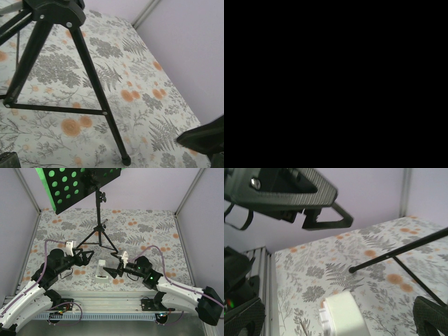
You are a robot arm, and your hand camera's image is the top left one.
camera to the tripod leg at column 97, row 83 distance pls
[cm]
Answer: About 28.4 centimetres.
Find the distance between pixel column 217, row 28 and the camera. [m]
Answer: It's about 0.720 metres away.
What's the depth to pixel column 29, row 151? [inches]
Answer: 12.7 inches, roughly.
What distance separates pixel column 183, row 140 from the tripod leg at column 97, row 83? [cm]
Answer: Roughly 13.9 centimetres.
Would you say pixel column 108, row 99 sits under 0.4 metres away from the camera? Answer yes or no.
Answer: No.
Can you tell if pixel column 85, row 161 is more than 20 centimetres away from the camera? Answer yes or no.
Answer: Yes.
